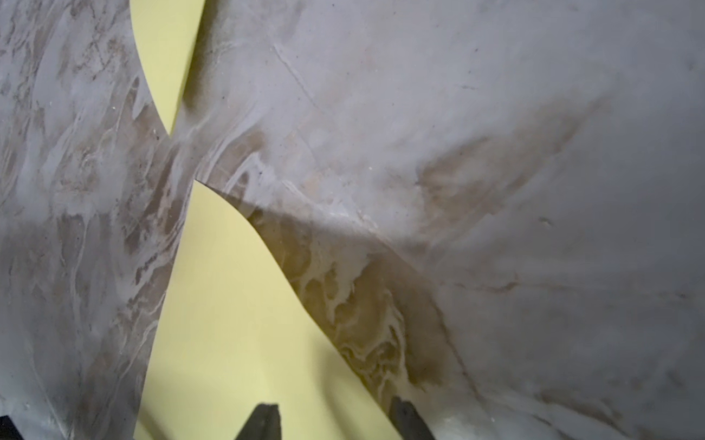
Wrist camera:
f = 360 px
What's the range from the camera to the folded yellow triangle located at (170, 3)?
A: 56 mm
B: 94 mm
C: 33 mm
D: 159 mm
D
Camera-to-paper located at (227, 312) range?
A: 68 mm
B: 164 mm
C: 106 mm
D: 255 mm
B
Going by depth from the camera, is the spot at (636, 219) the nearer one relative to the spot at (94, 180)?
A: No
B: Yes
B
